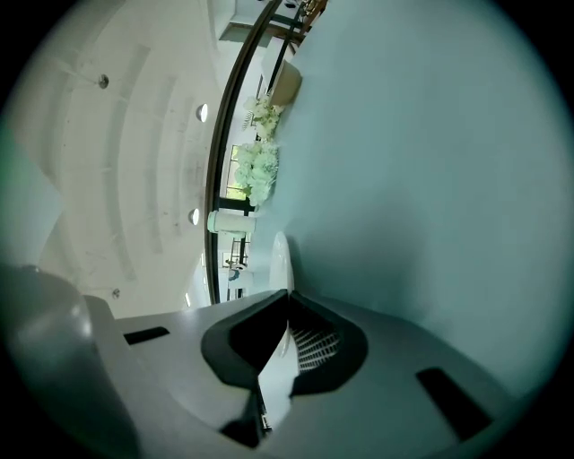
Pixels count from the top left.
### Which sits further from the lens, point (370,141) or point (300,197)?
point (300,197)

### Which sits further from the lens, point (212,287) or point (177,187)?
point (177,187)

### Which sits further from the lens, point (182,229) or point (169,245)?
point (182,229)

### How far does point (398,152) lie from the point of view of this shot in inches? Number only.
2.2

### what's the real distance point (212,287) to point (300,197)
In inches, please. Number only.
39.8

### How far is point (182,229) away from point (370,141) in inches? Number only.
247.9

